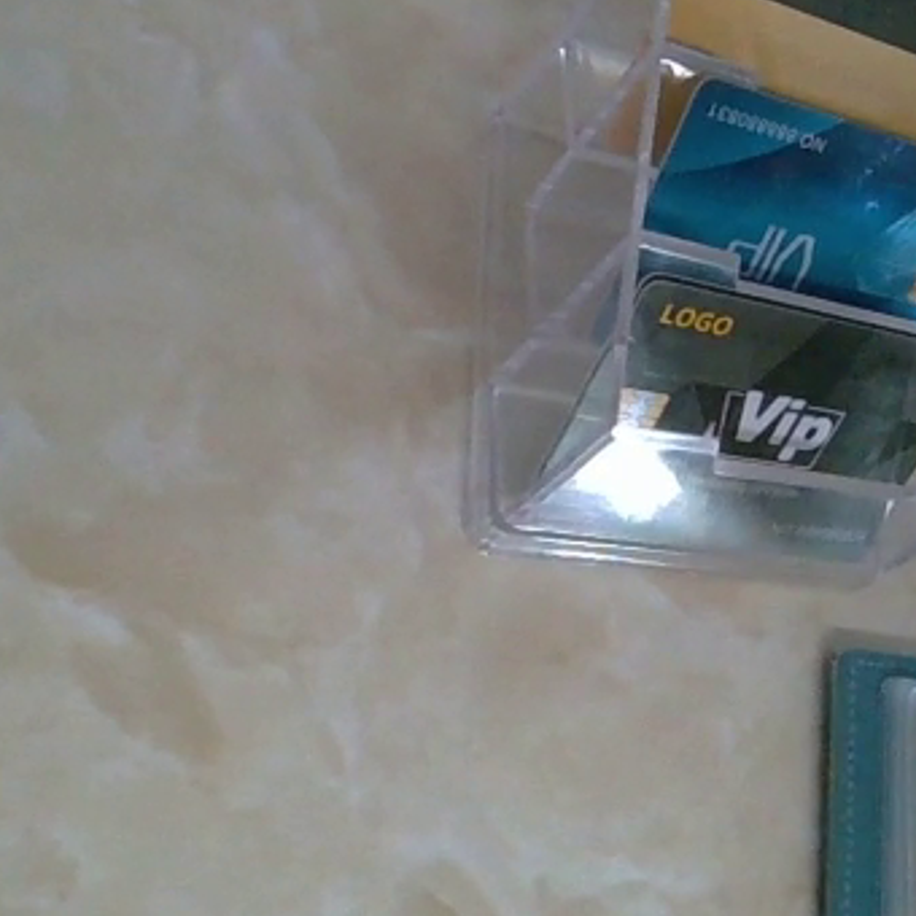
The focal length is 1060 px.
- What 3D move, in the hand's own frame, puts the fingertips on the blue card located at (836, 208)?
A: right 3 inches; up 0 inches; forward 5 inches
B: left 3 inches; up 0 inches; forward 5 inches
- A: right 3 inches; up 0 inches; forward 5 inches
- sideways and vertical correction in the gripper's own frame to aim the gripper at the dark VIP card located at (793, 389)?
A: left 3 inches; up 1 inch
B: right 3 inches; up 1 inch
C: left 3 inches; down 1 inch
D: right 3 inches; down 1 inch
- D: right 3 inches; down 1 inch
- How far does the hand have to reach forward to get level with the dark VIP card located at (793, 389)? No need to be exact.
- 4 inches
